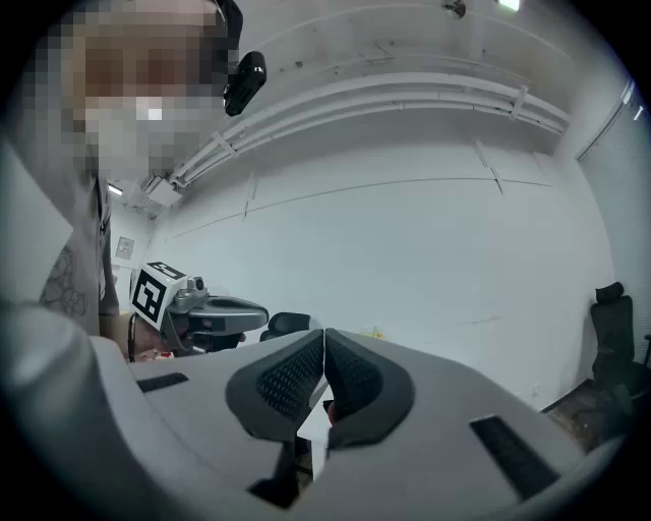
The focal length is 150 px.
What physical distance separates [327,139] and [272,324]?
182.3 centimetres

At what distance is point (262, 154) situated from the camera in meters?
1.723

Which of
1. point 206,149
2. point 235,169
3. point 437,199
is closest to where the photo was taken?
point 437,199

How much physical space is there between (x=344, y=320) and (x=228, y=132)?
198.4 centimetres

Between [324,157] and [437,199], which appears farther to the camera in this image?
[324,157]

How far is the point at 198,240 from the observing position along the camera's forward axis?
1808 millimetres

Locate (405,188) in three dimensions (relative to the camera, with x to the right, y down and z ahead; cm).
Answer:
(58.9, -52.0, 103.1)

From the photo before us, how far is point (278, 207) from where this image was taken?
1.392m

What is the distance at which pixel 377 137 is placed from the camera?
1.212 metres

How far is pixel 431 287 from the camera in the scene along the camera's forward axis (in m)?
0.850

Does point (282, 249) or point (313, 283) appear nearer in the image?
point (313, 283)

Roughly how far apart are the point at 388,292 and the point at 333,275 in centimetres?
38.8

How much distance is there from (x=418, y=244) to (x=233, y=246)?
1.702 meters

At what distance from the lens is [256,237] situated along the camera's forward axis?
1400 mm

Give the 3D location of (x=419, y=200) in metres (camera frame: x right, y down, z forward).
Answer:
(0.668, -0.411, 0.978)

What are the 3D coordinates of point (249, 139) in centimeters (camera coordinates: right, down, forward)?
(-76.2, -116.2, 120.3)

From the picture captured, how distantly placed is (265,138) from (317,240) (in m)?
1.144

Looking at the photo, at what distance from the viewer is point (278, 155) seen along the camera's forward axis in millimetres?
1601

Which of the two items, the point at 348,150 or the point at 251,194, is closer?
the point at 348,150

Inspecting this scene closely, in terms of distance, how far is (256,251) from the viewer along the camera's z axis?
1.361m

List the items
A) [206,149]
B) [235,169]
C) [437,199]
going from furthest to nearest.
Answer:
[235,169] > [206,149] > [437,199]

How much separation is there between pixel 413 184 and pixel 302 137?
138.6 centimetres

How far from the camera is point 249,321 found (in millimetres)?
190
